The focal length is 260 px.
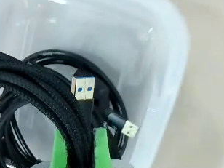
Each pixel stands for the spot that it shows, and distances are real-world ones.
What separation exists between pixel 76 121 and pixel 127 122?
122mm

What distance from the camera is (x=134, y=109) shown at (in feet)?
0.907

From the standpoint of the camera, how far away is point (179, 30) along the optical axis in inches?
5.56

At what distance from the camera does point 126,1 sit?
5.85 inches

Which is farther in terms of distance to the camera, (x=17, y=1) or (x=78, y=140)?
(x=17, y=1)

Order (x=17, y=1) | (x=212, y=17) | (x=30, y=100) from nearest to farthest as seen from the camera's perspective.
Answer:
(x=30, y=100) < (x=212, y=17) < (x=17, y=1)

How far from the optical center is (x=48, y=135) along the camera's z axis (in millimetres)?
306

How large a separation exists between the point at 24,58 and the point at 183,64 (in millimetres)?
175

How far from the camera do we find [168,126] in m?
0.277

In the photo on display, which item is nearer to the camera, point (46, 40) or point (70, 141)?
point (70, 141)

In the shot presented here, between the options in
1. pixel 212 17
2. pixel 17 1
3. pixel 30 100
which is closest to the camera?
pixel 30 100

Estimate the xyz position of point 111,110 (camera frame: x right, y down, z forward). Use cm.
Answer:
(0.0, 2.4, 24.5)

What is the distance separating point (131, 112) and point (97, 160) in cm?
15.9

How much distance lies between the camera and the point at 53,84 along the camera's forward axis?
0.123m

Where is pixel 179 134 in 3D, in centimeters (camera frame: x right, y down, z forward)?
(7.4, 5.4, 27.7)

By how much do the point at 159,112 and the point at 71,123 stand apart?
5.8cm

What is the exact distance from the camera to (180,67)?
148mm

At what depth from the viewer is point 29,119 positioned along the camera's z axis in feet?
1.004

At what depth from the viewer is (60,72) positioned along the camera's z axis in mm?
271

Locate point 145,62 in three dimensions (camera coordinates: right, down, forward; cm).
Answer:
(3.3, -2.1, 26.1)

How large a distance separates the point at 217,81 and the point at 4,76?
0.208 m

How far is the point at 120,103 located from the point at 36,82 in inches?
5.44
